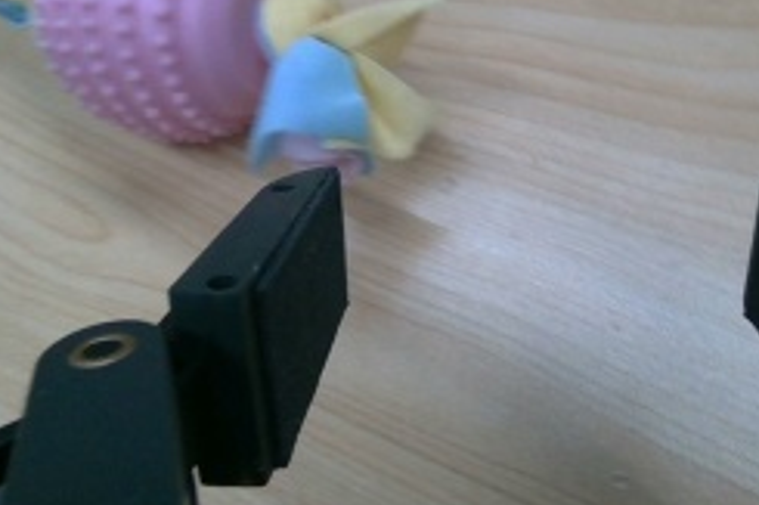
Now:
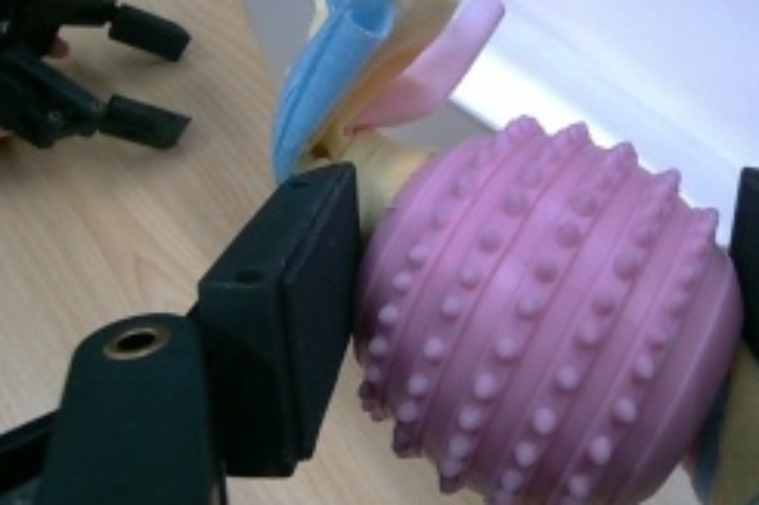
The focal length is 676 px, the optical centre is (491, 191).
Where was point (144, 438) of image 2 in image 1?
on the gripper
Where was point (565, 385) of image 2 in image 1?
moved
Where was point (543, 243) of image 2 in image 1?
moved
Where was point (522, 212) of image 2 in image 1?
moved
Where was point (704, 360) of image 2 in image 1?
moved
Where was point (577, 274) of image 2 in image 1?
moved
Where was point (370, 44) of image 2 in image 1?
moved
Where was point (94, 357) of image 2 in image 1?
on the gripper
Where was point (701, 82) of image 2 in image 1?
out of view
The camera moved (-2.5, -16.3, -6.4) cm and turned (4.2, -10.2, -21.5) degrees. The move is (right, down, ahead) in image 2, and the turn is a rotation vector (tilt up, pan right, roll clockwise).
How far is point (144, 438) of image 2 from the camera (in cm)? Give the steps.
Same point in image 1: it moves with the camera, so can't triangulate
Depth by eye ≈ 5.3 cm
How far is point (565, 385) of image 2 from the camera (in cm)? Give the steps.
Same point in image 1: it moved, so can't triangulate
Depth by eye ≈ 8.1 cm
